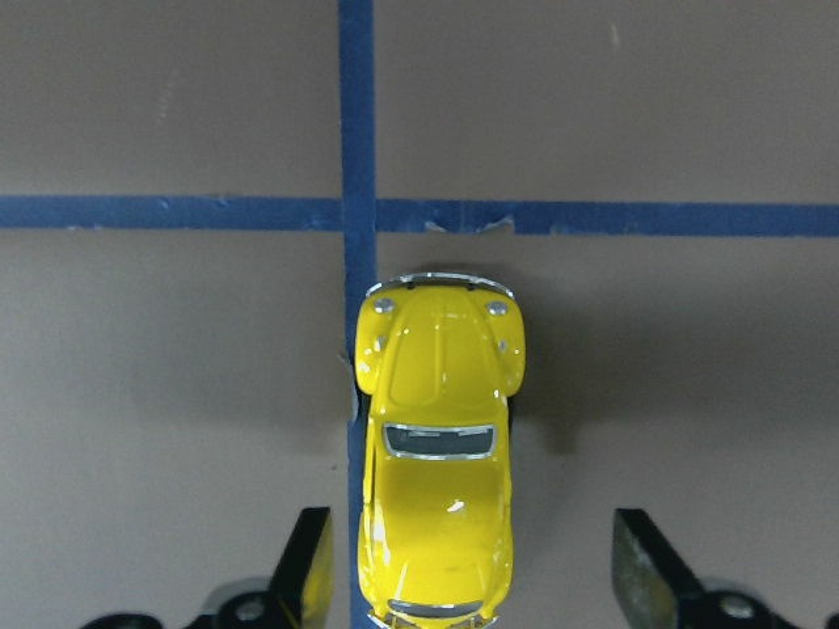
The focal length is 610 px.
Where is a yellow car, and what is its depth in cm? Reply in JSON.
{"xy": [441, 334], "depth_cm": 16.4}
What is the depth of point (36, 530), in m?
0.201
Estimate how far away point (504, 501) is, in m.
0.162
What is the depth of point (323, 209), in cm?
18.2
